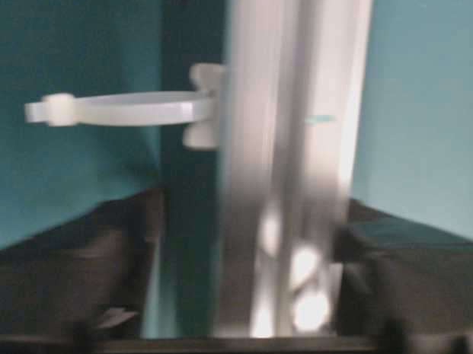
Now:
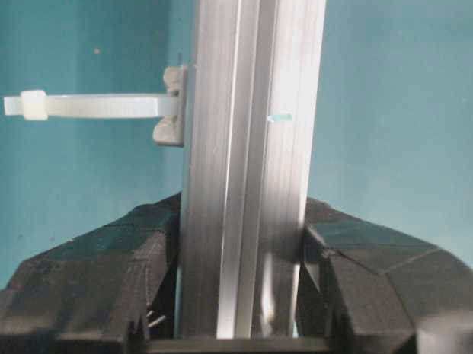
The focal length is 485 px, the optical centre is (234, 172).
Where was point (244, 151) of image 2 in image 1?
moved
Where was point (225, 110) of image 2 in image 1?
moved
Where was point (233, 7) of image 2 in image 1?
moved
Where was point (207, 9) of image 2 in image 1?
moved
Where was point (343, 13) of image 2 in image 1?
out of view
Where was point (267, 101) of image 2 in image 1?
moved
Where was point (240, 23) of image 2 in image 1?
moved
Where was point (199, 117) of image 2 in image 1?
moved
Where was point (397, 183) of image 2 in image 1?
out of view
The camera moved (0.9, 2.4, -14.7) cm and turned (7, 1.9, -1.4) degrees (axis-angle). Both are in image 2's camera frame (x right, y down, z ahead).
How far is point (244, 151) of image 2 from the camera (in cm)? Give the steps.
In image 1: it moved, so can't triangulate
Estimated depth ≈ 11.4 cm
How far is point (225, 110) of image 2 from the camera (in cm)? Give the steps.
In image 1: it moved, so can't triangulate
Estimated depth ≈ 11.2 cm
